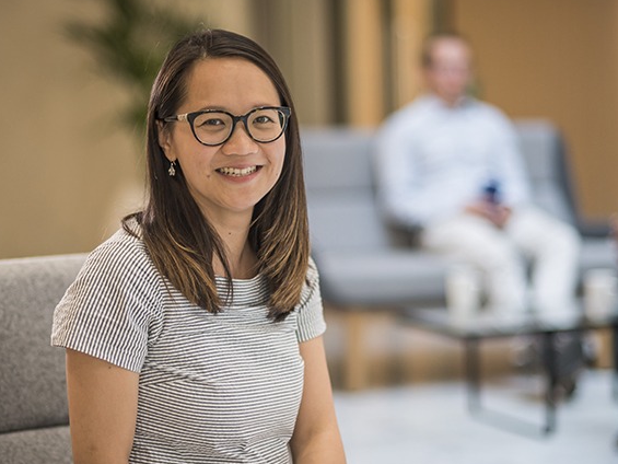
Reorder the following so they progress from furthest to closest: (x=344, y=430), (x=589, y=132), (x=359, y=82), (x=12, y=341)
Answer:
(x=359, y=82), (x=589, y=132), (x=344, y=430), (x=12, y=341)

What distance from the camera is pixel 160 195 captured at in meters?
1.37

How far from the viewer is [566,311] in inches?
156

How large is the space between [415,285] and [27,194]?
5.71m

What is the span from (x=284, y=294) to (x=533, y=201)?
13.3ft

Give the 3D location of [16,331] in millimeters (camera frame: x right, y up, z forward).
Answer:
(-438, -148, 1585)

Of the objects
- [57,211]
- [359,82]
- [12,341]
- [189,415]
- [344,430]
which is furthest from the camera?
[57,211]

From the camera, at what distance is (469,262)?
4.49 metres

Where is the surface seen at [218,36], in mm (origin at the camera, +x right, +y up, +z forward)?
(-116, 248, 1348)

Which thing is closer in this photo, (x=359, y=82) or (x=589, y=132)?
(x=589, y=132)

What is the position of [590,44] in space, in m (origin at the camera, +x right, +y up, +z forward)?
(1.60, 1.07, 6.04)

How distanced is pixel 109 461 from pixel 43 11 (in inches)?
331

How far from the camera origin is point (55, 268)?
5.43 ft

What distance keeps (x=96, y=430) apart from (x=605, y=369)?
355 centimetres

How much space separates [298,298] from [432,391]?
289 cm

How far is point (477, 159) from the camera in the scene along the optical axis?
199 inches

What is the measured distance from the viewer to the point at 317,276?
154 cm

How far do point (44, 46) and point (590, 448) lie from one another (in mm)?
7013

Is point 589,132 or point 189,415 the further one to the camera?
point 589,132

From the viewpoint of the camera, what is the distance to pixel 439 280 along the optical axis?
4332 millimetres

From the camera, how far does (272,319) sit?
1371 millimetres

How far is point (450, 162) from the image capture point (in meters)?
5.00
